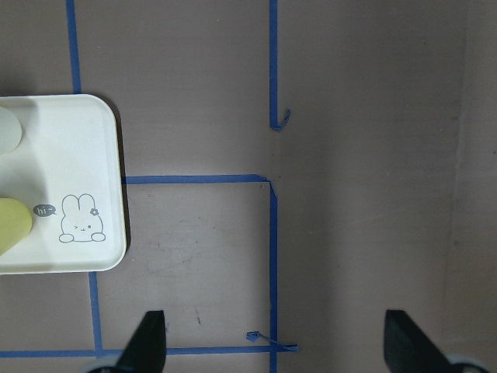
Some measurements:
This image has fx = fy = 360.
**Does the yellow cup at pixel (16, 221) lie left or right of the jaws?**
For the yellow cup at pixel (16, 221), it's left.

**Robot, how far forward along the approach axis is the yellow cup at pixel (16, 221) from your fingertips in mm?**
Still 262 millimetres.

